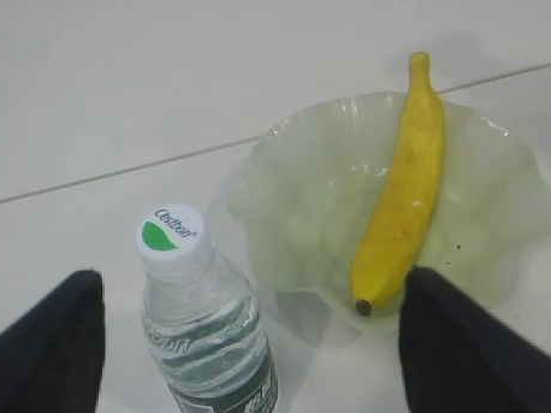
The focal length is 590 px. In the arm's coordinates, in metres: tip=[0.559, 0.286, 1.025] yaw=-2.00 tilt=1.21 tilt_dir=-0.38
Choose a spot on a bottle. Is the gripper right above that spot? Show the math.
Bottle: pixel (209, 349)
Going straight down, the gripper lands: below the picture
Gap right in the picture ~ -0.035 m
Gap up in the picture ~ 0.077 m
Picture right, in the arm's axes = (cos(yaw), sin(yaw)) = (cos(-2.00), sin(-2.00)) = (-0.416, -0.909)
Picture up, in the arm's axes = (-sin(yaw), cos(yaw)) = (0.909, -0.416)
Move = gap right * picture right + gap up * picture up = -0.035 * (-0.416, -0.909) + 0.077 * (0.909, -0.416) = (0.085, 0.000) m
Target = tip + move = (0.559, 0.286) + (0.085, 0.000) = (0.644, 0.286) m
Length of the move = sqrt(0.085**2 + 0.000**2) = 0.085 m
Lined up (within 0.02 m)? 0.085 >= 0.02, so no
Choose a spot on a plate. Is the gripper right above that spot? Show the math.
Plate: pixel (510, 193)
Going straight down, the gripper lands: below the picture
Gap right in the picture ~ 0.159 m
Gap up in the picture ~ 0.226 m
Picture right, in the arm's axes = (cos(yaw), sin(yaw)) = (cos(-2.00), sin(-2.00)) = (-0.416, -0.909)
Picture up, in the arm's axes = (-sin(yaw), cos(yaw)) = (0.909, -0.416)
Move = gap right * picture right + gap up * picture up = 0.159 * (-0.416, -0.909) + 0.226 * (0.909, -0.416) = (0.139, -0.239) m
Target = tip + move = (0.559, 0.286) + (0.139, -0.239) = (0.698, 0.047) m
Length of the move = sqrt(0.139**2 + (-0.239)**2) = 0.276 m
Lined up (within 0.02 m)? 0.276 >= 0.02, so no
